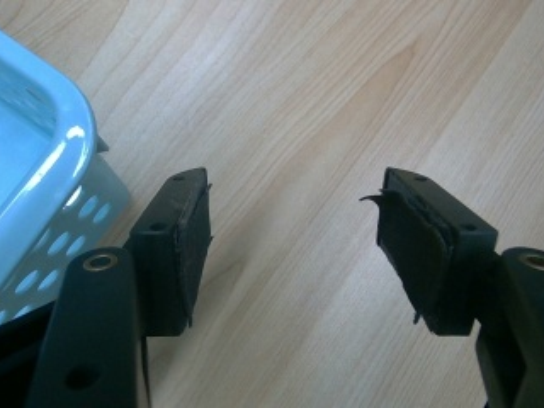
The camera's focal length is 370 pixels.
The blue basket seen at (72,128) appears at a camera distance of 8.2 cm.
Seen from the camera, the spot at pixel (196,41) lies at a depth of 18.1 cm.
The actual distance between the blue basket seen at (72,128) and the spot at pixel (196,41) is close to 11.8 cm.
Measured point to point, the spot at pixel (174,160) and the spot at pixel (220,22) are 7.5 cm apart.
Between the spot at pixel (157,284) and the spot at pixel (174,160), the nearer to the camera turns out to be the spot at pixel (157,284).
